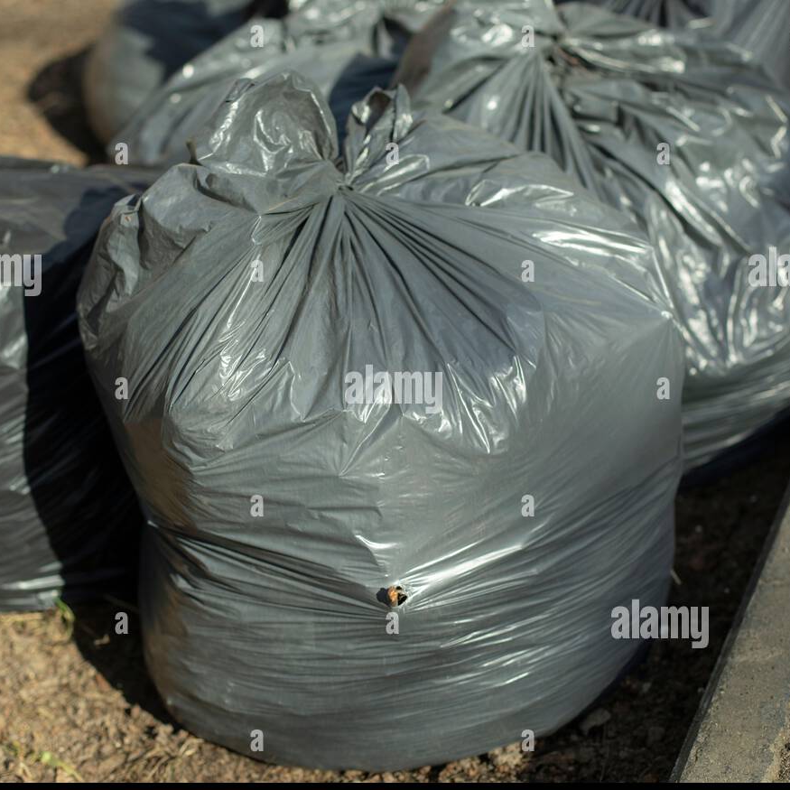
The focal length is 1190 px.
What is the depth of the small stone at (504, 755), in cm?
227.1
